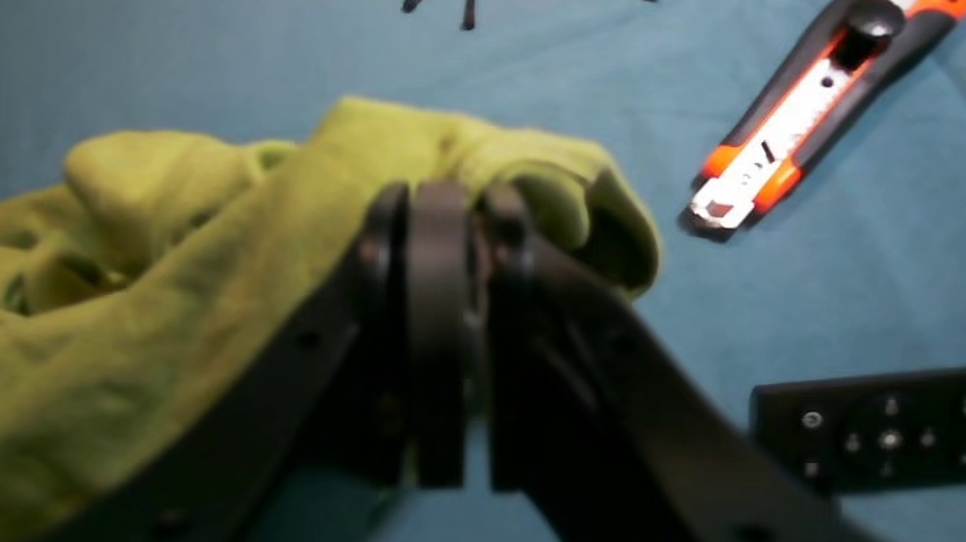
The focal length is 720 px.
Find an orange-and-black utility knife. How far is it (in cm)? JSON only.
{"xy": [892, 15], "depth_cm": 28.1}
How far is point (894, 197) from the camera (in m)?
0.27
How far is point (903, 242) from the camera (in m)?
0.27
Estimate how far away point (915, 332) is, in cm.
25.2
